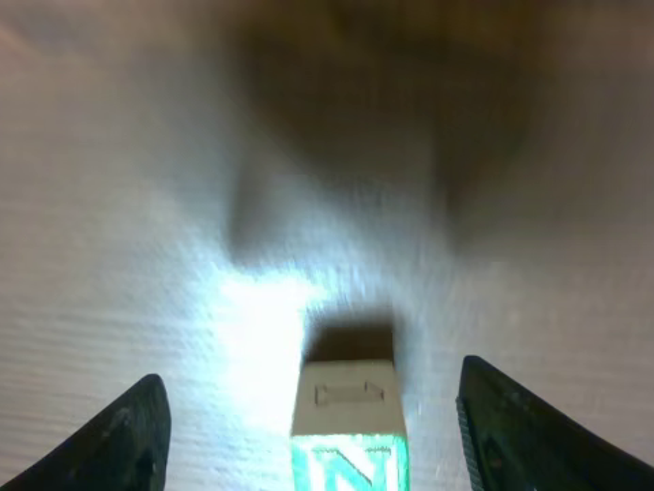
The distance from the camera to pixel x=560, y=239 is 0.124 metres.
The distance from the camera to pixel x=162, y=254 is 0.128 metres.
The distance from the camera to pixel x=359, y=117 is 0.114 metres.
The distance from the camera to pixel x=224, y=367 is 0.141 metres.
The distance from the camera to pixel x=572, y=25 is 0.106 metres.
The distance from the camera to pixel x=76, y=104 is 0.114 metres.
